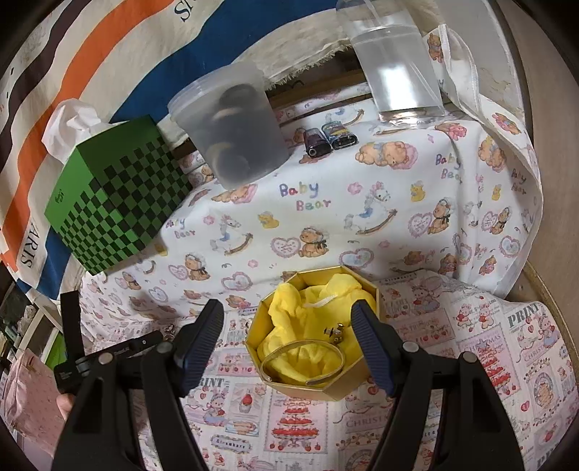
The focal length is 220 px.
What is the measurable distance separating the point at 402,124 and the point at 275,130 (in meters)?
0.118

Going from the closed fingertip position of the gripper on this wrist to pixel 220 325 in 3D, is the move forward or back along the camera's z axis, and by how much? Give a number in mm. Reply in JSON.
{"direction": "back", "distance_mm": 25}

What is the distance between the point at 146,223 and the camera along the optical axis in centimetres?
19.8

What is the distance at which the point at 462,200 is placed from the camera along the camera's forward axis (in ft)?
0.480

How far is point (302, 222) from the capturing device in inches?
7.40

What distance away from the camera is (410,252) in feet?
0.644

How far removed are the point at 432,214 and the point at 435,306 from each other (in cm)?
8.9

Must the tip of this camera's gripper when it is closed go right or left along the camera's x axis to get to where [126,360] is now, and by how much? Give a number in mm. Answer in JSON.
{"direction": "left", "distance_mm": 69}

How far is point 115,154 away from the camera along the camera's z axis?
0.539 ft

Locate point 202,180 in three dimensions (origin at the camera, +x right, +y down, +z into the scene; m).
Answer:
(-0.120, -0.089, 0.285)

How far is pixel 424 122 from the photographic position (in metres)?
0.147

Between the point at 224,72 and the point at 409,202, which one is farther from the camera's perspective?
the point at 409,202

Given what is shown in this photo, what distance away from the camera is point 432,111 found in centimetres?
15.1

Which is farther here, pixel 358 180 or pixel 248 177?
pixel 248 177

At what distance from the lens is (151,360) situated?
0.204 ft

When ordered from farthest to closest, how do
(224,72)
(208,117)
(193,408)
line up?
(193,408) → (208,117) → (224,72)

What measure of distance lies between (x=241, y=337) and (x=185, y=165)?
0.779ft

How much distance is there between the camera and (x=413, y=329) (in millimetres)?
167

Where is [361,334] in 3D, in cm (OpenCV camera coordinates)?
(3.4, 4.2, 9.3)

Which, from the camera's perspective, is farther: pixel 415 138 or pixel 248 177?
pixel 248 177

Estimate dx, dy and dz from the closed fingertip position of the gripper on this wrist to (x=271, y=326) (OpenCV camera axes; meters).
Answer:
(-0.018, 0.049, 0.089)

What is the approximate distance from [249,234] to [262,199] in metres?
0.042

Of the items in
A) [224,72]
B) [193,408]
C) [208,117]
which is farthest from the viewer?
[193,408]

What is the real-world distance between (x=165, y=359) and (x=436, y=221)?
0.229 m

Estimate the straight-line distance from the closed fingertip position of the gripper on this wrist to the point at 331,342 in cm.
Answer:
6.9

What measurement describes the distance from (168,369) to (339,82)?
0.314 m

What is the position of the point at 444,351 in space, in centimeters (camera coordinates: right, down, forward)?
(13.4, 9.2, 13.8)
